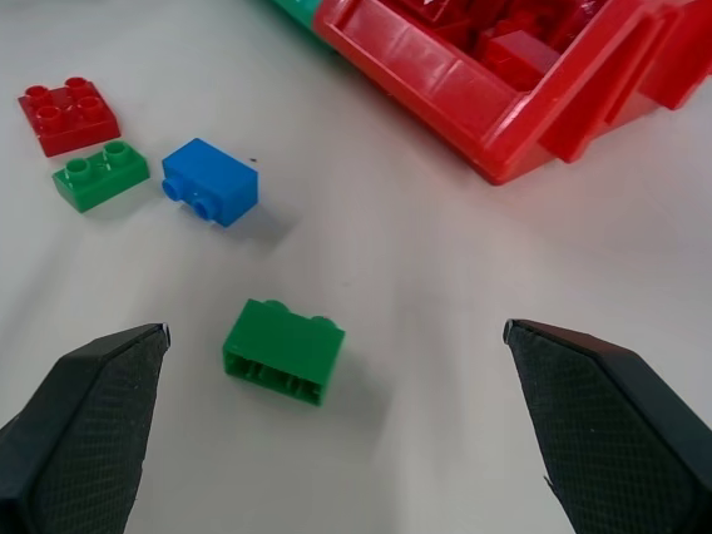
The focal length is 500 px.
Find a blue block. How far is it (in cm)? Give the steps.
Position in the image: (204, 178)
Edges: (164, 158), (251, 207)
Apparent size = √((251 − 164)² + (207 − 158)²) = 100 px
True size ≈ 3.9 cm
Distance = focal length × true size ÷ apparent size = 500 × 3.9 ÷ 100 = 19.5 cm
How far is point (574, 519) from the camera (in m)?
0.078
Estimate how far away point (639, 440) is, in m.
0.064
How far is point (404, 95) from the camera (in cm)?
21.7
